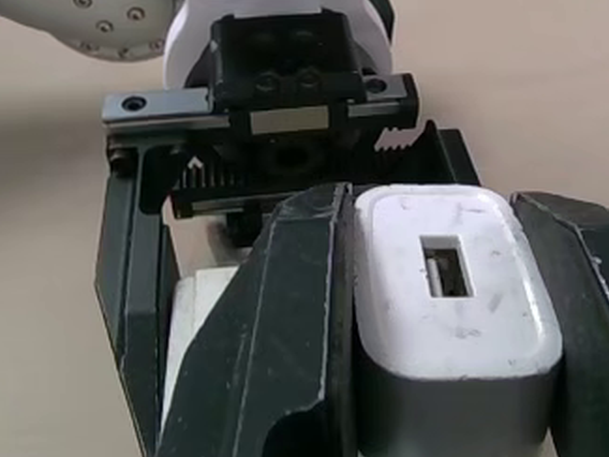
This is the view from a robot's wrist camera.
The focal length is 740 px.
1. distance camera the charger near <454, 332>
About 3.1in.
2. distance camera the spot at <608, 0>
About 15.5in.
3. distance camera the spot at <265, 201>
About 7.2in.
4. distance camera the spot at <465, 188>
About 3.9in.
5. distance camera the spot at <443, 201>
About 3.8in.
